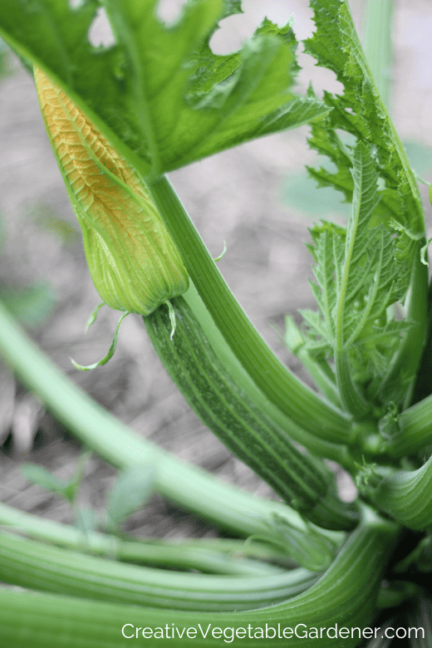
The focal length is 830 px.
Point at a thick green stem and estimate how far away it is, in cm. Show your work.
Position in the image: (243, 329)
Edge pixels: (149, 187), (333, 441)
Size in pixels = √((333 − 149)² + (441 − 187)²) = 314 px
Physical size ≈ 12.3 cm
Depth = focal length × physical size ÷ size in pixels = 830 × 12.3 ÷ 314 = 32.5 cm
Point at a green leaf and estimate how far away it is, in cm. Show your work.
Position in the image: (357, 287)
Edge pixels: (350, 409), (362, 144)
Size in pixels = √((362 − 350)² + (409 − 144)²) = 265 px
Physical size ≈ 10.7 cm
Depth = focal length × physical size ÷ size in pixels = 830 × 10.7 ÷ 265 = 33.5 cm
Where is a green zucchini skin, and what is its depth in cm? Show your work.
Position in the image: (241, 419)
Edge pixels: (149, 316), (339, 528)
Size in pixels = √((339 − 149)² + (528 − 316)²) = 285 px
Physical size ≈ 11.9 cm
Depth = focal length × physical size ÷ size in pixels = 830 × 11.9 ÷ 285 = 34.7 cm
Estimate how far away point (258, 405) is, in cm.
35.2
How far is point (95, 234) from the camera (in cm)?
31.2
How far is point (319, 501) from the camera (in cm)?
36.9
